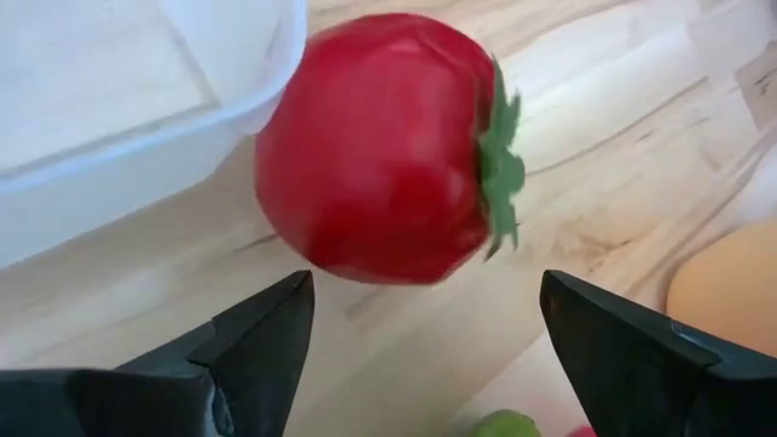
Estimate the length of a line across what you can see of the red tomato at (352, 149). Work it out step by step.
Real size: about 5.6 cm
Endpoints: (257, 149), (510, 149)
Size in pixels = 510 - 257 = 253 px
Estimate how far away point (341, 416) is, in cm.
12.5
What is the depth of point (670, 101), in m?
0.224
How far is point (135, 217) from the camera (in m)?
0.109
